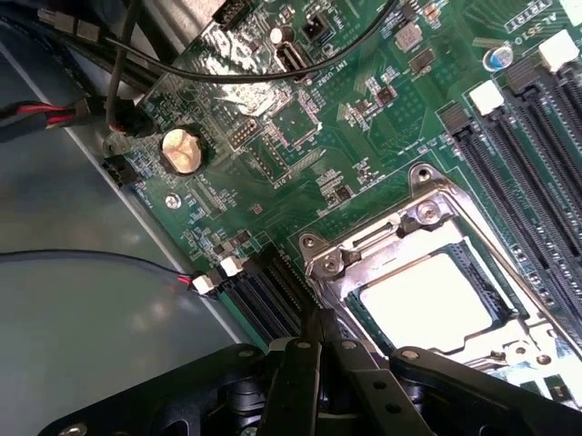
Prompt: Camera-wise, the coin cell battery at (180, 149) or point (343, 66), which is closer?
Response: point (343, 66)

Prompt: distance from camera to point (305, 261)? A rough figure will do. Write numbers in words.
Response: seventeen centimetres

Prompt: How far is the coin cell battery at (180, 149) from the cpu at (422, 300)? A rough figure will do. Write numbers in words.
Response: twelve centimetres

